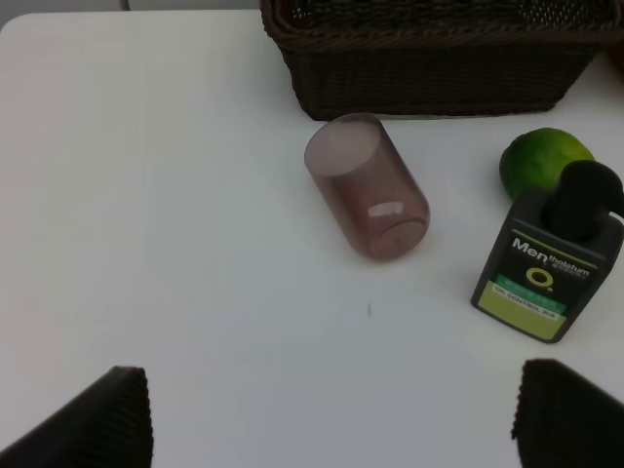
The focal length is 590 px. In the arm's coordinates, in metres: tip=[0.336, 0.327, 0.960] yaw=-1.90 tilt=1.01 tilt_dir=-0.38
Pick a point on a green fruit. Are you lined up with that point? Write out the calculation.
Green fruit: pixel (543, 159)
Where the gripper would land if lowered straight down: below the image
Gap right in the image ~ 0.183 m
Gap up in the image ~ 0.252 m
Image right, in the arm's axes = (cos(yaw), sin(yaw)) = (cos(-1.90), sin(-1.90)) = (-0.323, -0.946)
Image up, in the arm's axes = (-sin(yaw), cos(yaw)) = (0.946, -0.323)
Move = gap right * image right + gap up * image up = 0.183 * (-0.323, -0.946) + 0.252 * (0.946, -0.323) = (0.179, -0.255) m
New position = tip + move = (0.336, 0.327) + (0.179, -0.255) = (0.515, 0.072) m
Length of the move = sqrt(0.179**2 + (-0.255)**2) = 0.312 m
Lined up (within 0.02 m)? 0.312 >= 0.02, so no
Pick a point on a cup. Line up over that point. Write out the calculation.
Cup: pixel (368, 186)
Where the gripper would land if lowered straight down: below the image
Gap right in the image ~ 0.051 m
Gap up in the image ~ 0.216 m
Image right, in the arm's axes = (cos(yaw), sin(yaw)) = (cos(-1.90), sin(-1.90)) = (-0.323, -0.946)
Image up, in the arm's axes = (-sin(yaw), cos(yaw)) = (0.946, -0.323)
Move = gap right * image right + gap up * image up = 0.051 * (-0.323, -0.946) + 0.216 * (0.946, -0.323) = (0.188, -0.118) m
New position = tip + move = (0.336, 0.327) + (0.188, -0.118) = (0.524, 0.209) m
Length of the move = sqrt(0.188**2 + (-0.118)**2) = 0.222 m
Already lined up (within 0.02 m)? 0.222 >= 0.02, so no
